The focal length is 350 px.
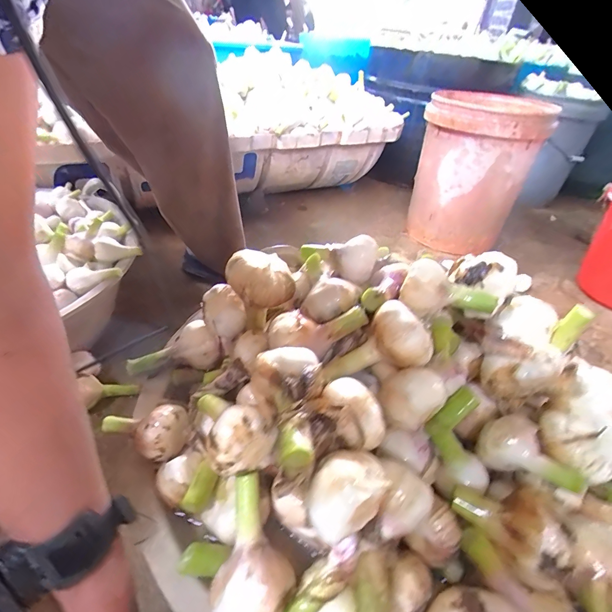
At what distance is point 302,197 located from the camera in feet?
3.934

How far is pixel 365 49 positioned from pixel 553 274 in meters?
1.269

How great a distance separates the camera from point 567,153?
112.0cm

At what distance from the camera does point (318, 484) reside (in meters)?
0.203

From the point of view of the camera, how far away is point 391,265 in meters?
0.348

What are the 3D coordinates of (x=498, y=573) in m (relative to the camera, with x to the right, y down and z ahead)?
(0.133, 0.185, 0.241)

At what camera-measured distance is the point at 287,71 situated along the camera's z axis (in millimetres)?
1130

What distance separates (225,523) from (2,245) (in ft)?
0.809

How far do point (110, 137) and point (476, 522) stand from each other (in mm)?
605

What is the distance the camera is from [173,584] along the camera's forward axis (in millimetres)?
253

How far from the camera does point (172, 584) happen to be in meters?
0.253

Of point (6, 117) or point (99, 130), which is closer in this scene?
point (6, 117)

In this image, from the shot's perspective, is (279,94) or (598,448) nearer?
(598,448)

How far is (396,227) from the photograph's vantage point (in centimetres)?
119.1

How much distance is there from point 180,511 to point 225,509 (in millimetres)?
50

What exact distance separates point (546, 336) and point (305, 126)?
888 mm

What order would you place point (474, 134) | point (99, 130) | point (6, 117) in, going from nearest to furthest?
point (6, 117), point (99, 130), point (474, 134)

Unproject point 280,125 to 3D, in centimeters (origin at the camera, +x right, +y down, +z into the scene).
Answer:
(-6.9, -49.2, 94.6)

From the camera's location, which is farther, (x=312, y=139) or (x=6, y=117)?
(x=312, y=139)

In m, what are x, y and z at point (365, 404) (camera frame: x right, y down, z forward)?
(0.040, 0.067, 0.235)

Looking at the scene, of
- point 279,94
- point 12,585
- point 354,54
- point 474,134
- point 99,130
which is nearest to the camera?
point 12,585

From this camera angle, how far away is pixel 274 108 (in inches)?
41.68

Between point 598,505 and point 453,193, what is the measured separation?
75.0 centimetres
